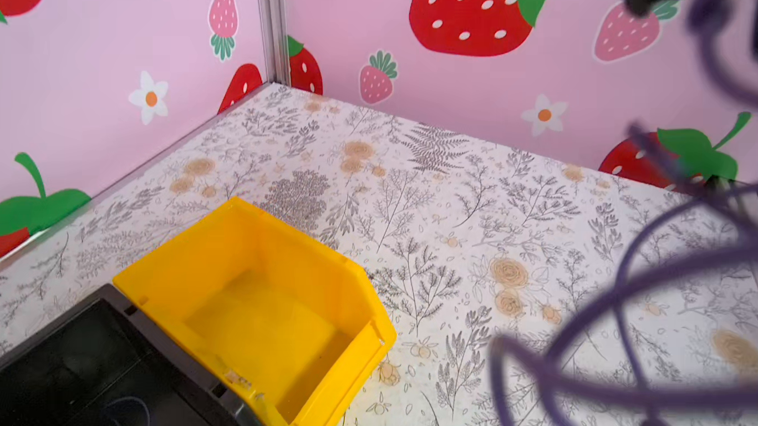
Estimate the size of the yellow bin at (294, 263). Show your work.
True size ≈ 17.7 cm
Edge pixels: (190, 227), (356, 395)
Size in the image = sqrt((356 - 190)^2 + (395 - 227)^2) = 236 px
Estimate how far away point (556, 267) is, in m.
0.39
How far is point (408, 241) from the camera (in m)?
0.41
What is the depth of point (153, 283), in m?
0.28
